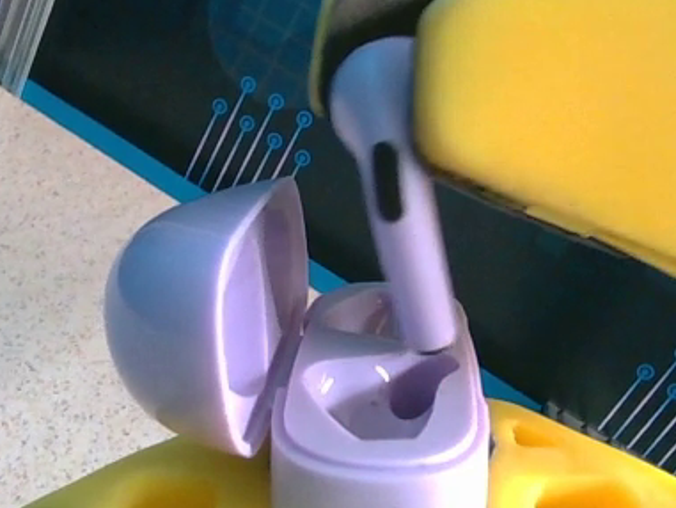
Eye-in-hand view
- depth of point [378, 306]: 8.8 cm
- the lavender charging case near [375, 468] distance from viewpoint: 5.8 cm
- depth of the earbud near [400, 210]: 7.0 cm
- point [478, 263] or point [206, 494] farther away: point [478, 263]
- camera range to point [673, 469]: 73.8 cm
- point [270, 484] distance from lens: 7.1 cm
